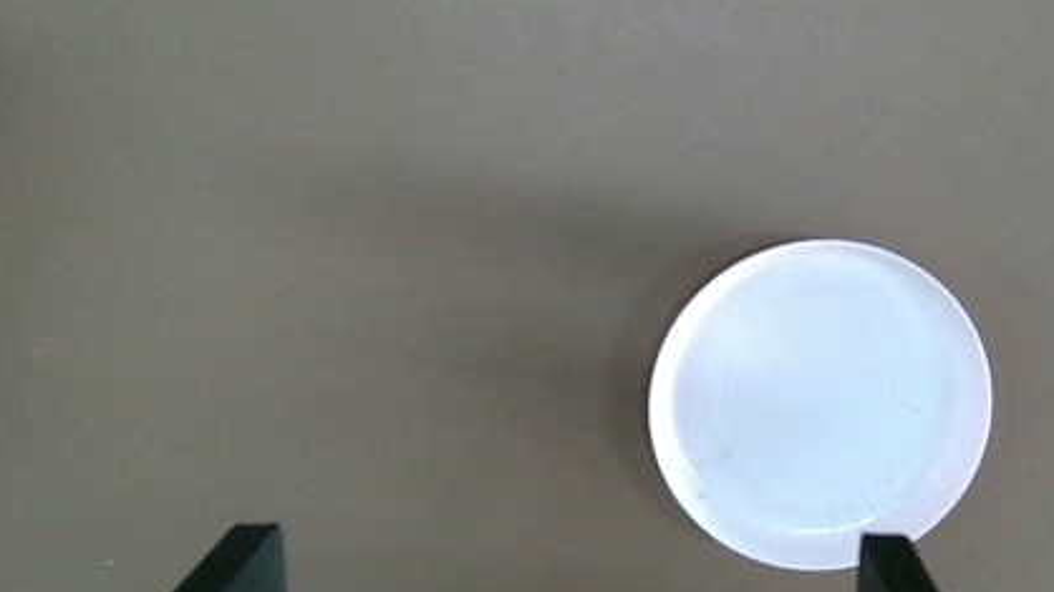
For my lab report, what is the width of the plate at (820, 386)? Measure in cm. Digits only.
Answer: 18
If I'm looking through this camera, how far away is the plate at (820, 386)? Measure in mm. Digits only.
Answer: 534
